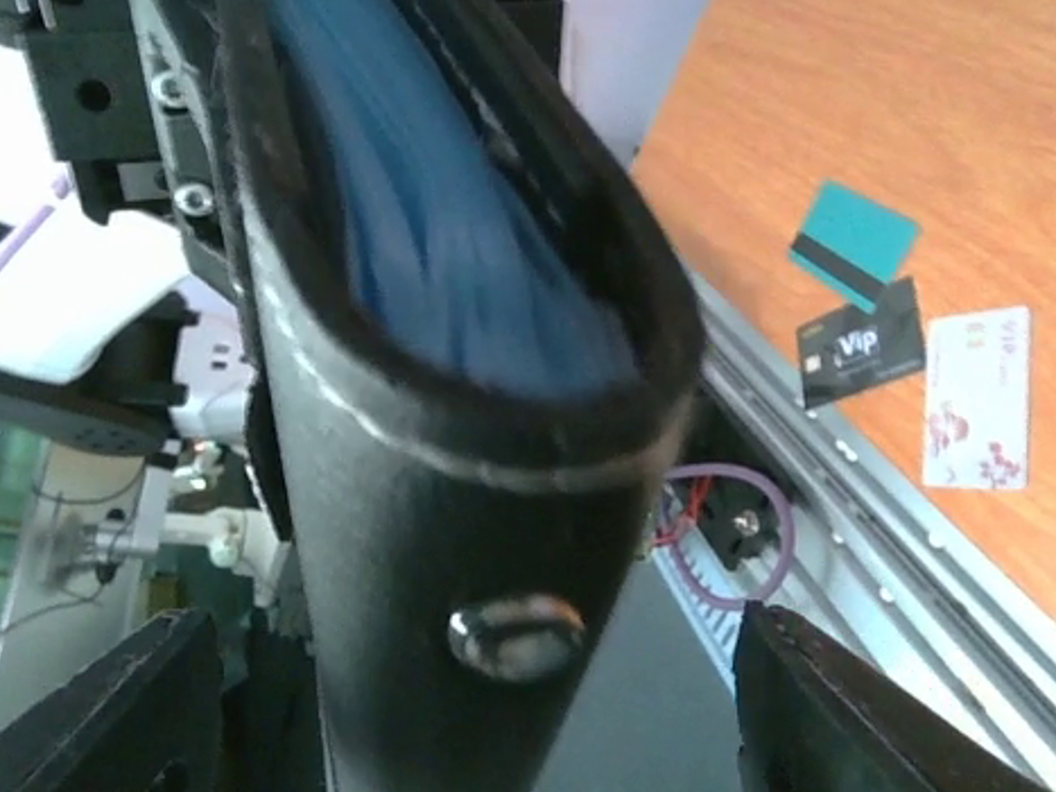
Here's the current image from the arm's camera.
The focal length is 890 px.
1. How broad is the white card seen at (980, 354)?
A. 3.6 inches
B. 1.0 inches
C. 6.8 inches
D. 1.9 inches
D.
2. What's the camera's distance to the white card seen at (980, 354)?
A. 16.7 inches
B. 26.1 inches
A.
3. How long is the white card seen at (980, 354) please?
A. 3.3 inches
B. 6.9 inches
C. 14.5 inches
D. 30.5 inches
A.
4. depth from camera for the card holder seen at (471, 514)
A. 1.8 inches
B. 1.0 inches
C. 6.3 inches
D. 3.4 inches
A.
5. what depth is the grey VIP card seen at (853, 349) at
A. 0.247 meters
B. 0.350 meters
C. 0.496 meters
C.
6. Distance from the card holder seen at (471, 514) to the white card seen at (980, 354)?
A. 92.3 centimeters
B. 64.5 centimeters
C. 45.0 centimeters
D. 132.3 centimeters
C.
